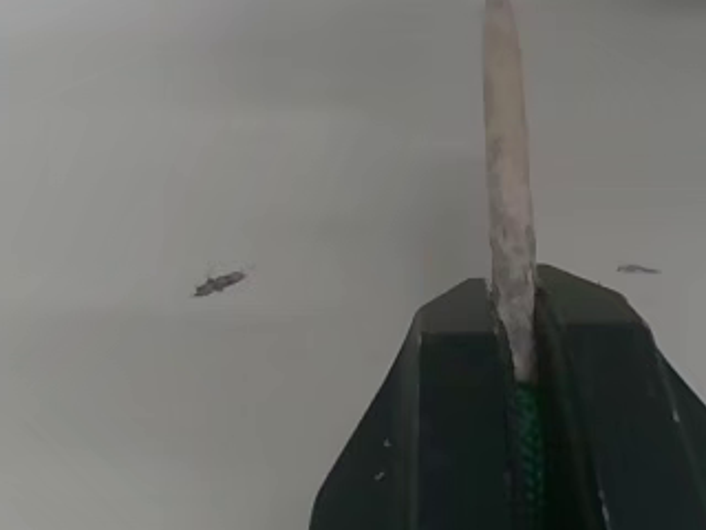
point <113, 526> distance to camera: 115 mm
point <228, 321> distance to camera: 130 mm
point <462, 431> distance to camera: 67 mm
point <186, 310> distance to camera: 132 mm
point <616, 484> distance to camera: 62 mm
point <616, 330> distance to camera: 75 mm
